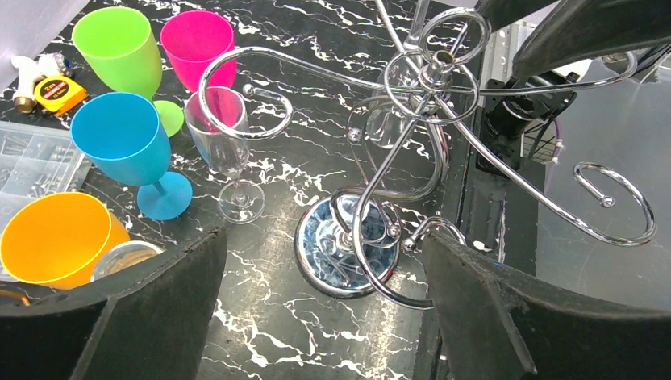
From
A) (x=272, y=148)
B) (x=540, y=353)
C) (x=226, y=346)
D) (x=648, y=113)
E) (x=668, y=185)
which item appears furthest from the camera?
(x=648, y=113)

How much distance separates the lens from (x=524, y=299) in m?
0.075

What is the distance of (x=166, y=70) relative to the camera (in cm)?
58.3

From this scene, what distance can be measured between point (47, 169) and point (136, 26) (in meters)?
0.221

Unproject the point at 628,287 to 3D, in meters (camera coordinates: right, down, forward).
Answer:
(0.430, 0.143, 0.512)

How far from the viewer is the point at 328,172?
1.761ft

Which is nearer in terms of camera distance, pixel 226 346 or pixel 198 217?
pixel 226 346

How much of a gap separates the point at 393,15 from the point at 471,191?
0.399 m

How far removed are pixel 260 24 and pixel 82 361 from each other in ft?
2.271

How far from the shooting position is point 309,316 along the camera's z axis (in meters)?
0.443

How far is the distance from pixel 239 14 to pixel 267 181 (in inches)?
14.21

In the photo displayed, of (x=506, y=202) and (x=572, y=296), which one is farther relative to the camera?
(x=506, y=202)

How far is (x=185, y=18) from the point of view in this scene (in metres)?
0.420

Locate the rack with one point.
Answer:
(432, 73)

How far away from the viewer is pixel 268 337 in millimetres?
426

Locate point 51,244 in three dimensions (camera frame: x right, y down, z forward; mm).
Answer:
(-274, 53, 325)

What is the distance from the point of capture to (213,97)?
0.322 meters

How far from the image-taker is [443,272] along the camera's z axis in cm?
12.2
